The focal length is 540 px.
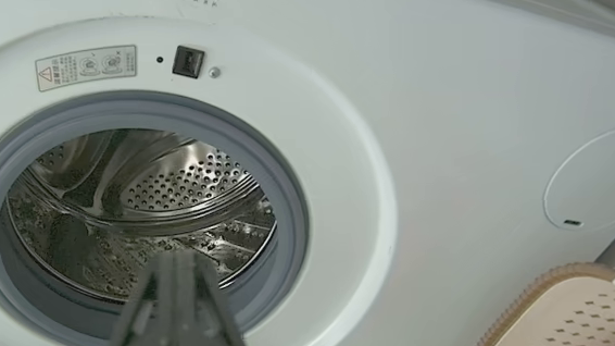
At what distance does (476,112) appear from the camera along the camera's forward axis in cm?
48.8

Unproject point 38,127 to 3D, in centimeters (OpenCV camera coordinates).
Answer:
(-22.3, -4.1, 42.2)

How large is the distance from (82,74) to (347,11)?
20.4 centimetres

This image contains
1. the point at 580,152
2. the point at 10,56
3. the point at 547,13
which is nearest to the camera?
the point at 10,56

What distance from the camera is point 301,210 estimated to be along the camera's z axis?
528mm

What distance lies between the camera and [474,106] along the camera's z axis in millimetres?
484

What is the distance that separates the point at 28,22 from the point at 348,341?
46.4 centimetres

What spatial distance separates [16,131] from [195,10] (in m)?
0.18

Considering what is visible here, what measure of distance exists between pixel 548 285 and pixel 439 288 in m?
0.11

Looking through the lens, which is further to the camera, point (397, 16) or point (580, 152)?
point (580, 152)

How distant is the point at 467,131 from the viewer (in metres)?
0.50

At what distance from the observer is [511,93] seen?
1.593 feet

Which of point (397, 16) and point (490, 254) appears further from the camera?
point (490, 254)

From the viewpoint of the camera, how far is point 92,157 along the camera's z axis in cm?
85.2

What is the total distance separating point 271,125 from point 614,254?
1.328ft

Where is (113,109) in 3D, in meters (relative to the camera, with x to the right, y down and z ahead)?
(-0.159, -0.054, 0.431)

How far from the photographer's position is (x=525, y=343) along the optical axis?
0.56m

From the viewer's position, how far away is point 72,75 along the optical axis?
0.41 m

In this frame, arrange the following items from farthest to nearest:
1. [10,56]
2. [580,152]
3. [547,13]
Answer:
[580,152] > [547,13] > [10,56]

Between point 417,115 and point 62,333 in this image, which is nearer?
point 417,115

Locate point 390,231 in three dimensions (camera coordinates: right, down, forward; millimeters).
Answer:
(75, 57, 544)

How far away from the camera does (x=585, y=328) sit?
0.55 meters

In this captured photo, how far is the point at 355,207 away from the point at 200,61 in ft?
0.68
